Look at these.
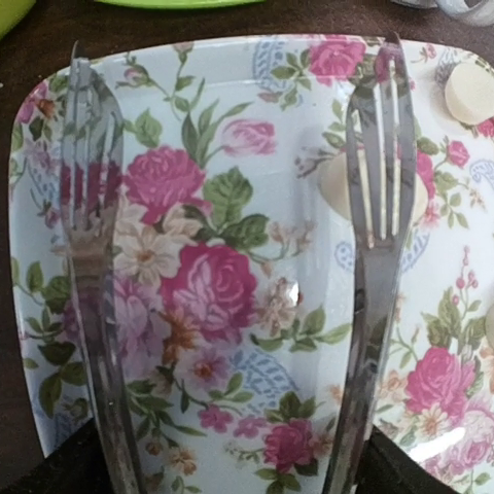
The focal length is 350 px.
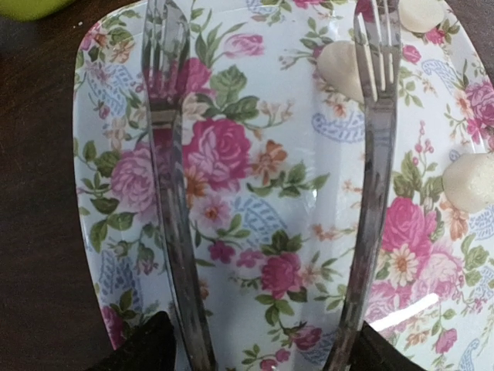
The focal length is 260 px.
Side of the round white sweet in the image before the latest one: right.
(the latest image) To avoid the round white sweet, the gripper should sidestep left.
